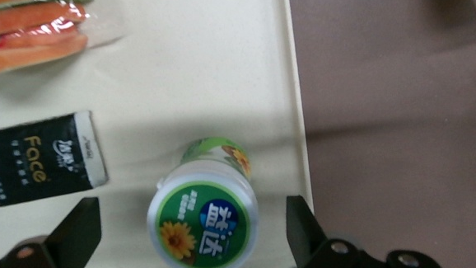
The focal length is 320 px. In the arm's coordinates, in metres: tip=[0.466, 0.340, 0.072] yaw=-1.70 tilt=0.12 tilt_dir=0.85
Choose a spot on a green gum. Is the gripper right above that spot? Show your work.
Green gum: at (203, 216)
Going straight down, the gripper lands at: (196, 199)
Error right in the image ≈ 0.004 m
Error up in the image ≈ -0.005 m
Image right, in the arm's axes = (cos(yaw), sin(yaw)) = (cos(-1.70), sin(-1.70)) = (-0.129, -0.992)
Image up, in the arm's axes = (-sin(yaw), cos(yaw)) = (0.992, -0.129)
Move = error right × image right + error up × image up = 0.004 × (-0.129, -0.992) + (-0.005) × (0.992, -0.129) = (-0.005, -0.003) m
Target = tip + move = (0.466, 0.340) + (-0.005, -0.003) = (0.461, 0.337) m
Distance to move = √((-0.005)² + (-0.003)²) = 0.006 m
Lined up (within 0.02 m)? 0.006 < 0.02, so yes
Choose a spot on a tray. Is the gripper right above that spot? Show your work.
Tray: at (278, 16)
Going straight down, the gripper lands at: (196, 199)
Error right in the image ≈ 0.048 m
Error up in the image ≈ 0.099 m
Image right, in the arm's axes = (cos(yaw), sin(yaw)) = (cos(-1.70), sin(-1.70)) = (-0.129, -0.992)
Image up, in the arm's axes = (-sin(yaw), cos(yaw)) = (0.992, -0.129)
Move = error right × image right + error up × image up = 0.048 × (-0.129, -0.992) + 0.099 × (0.992, -0.129) = (0.092, -0.060) m
Target = tip + move = (0.466, 0.340) + (0.092, -0.060) = (0.558, 0.280) m
Distance to move = √(0.092² + (-0.060)²) = 0.110 m
Lined up (within 0.02 m)? 0.110 ≥ 0.02, so no
